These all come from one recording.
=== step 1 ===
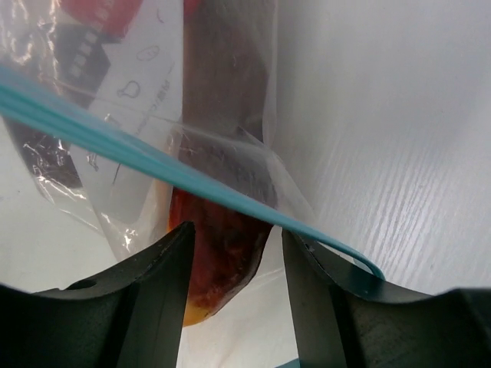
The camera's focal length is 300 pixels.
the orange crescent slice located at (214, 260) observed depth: 6.2 in
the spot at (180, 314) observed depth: 4.6 in
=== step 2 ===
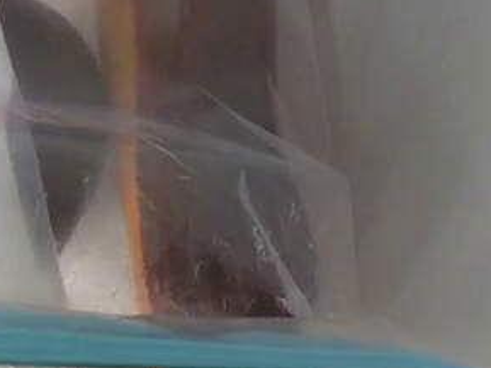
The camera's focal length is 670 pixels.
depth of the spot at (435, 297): 6.7 in
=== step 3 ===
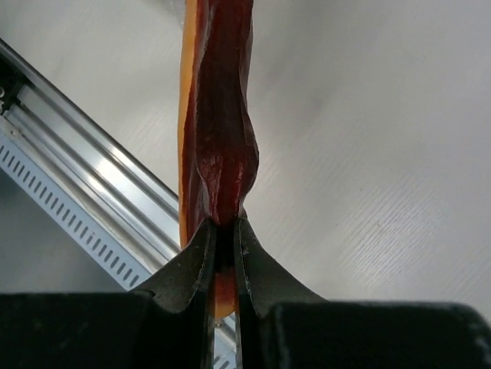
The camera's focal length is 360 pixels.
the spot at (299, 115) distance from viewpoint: 14.2 in
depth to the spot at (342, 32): 13.6 in
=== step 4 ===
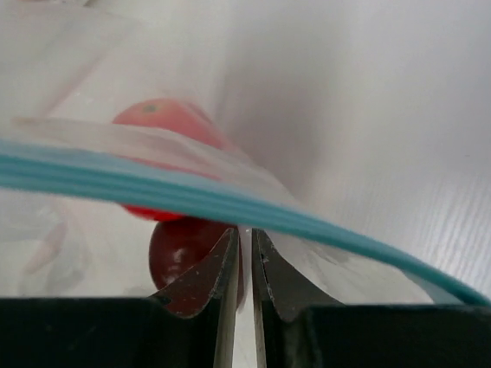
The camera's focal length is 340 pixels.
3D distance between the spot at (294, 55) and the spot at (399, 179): 5.1 in
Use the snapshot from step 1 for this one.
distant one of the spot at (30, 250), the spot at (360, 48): the spot at (30, 250)
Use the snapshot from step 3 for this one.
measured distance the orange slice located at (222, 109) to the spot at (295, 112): 9.0 in
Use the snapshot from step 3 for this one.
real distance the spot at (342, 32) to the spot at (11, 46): 16.3 in
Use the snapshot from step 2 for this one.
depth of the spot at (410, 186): 6.8 in
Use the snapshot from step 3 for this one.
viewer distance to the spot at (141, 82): 15.9 in
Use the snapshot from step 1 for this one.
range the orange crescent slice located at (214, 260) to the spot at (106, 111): 5.5 in
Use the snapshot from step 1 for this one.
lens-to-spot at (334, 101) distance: 7.4 in
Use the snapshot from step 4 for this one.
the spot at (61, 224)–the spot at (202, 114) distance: 7.2 in
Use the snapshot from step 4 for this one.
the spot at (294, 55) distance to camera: 11.1 in
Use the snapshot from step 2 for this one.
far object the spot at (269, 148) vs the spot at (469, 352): the spot at (269, 148)
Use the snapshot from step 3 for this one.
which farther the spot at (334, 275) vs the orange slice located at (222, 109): the spot at (334, 275)
